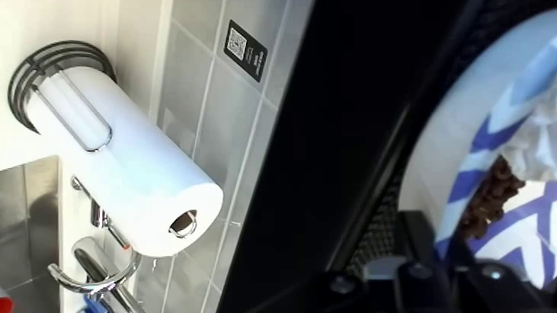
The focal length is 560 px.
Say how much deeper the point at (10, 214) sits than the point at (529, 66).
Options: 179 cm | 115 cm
115 cm
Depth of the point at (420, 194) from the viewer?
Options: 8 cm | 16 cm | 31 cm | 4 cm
16 cm
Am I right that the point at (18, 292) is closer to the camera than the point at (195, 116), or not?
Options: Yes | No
No
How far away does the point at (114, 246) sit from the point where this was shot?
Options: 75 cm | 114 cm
114 cm
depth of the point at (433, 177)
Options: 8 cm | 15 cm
15 cm
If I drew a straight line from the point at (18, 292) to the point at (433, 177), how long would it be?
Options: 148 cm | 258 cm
148 cm
